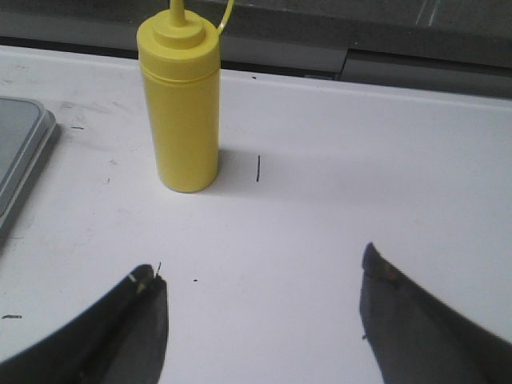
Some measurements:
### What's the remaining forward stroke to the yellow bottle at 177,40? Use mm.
roughly 195mm

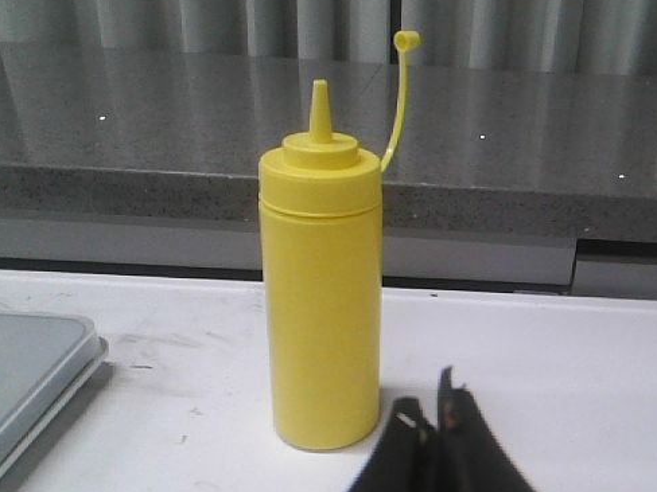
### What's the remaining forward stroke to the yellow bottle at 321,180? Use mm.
roughly 204mm

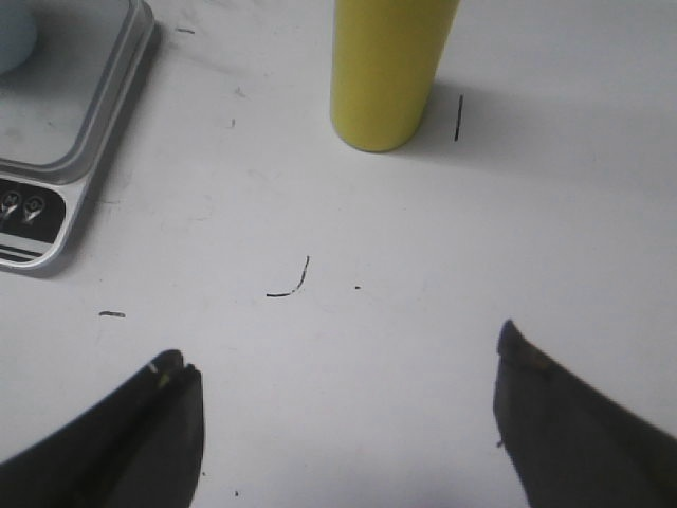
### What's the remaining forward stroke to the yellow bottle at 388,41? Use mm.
roughly 175mm

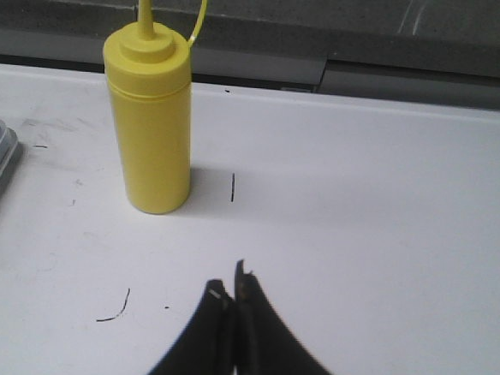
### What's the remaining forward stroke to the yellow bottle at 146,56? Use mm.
roughly 198mm

